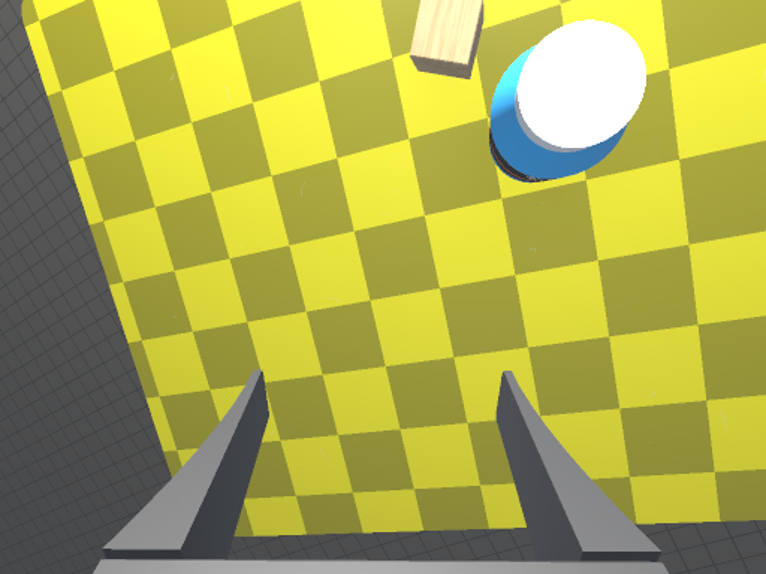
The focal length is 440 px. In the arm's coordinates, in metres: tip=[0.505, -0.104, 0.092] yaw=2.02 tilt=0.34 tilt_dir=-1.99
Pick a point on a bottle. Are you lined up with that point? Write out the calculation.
Bottle: pixel (566, 102)
Where the gripper would land: (435, 289)
Error right in the picture ≈ 0.042 m
Error up in the picture ≈ 0.075 m
Picture right, in the arm's axes = (cos(yaw), sin(yaw)) = (cos(2.02), sin(2.02)) = (-0.434, 0.901)
Picture up, in the arm's axes = (-sin(yaw), cos(yaw)) = (-0.901, -0.434)
Move = error right * picture right + error up * picture up = 0.042 * (-0.434, 0.901) + 0.075 * (-0.901, -0.434) = (-0.086, 0.005) m
Goal = tip + move = (0.505, -0.104) + (-0.086, 0.005) = (0.419, -0.099) m
Distance to move = sqrt((-0.086)^2 + 0.005^2) = 0.086 m
Lined up (within 0.02 m)? 0.086 >= 0.02, so no
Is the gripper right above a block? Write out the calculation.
Block: pixel (448, 36)
Where the gripper would land: (435, 289)
Error right in the picture ≈ 0.004 m
Error up in the picture ≈ 0.118 m
Picture right, in the arm's axes = (cos(yaw), sin(yaw)) = (cos(2.02), sin(2.02)) = (-0.434, 0.901)
Picture up, in the arm's axes = (-sin(yaw), cos(yaw)) = (-0.901, -0.434)
Move = error right * picture right + error up * picture up = 0.004 * (-0.434, 0.901) + 0.118 * (-0.901, -0.434) = (-0.108, -0.048) m
Goal = tip + move = (0.505, -0.104) + (-0.108, -0.048) = (0.397, -0.152) m
Distance to move = sqrt((-0.108)^2 + (-0.048)^2) = 0.118 m
Lined up (within 0.02 m)? 0.118 >= 0.02, so no
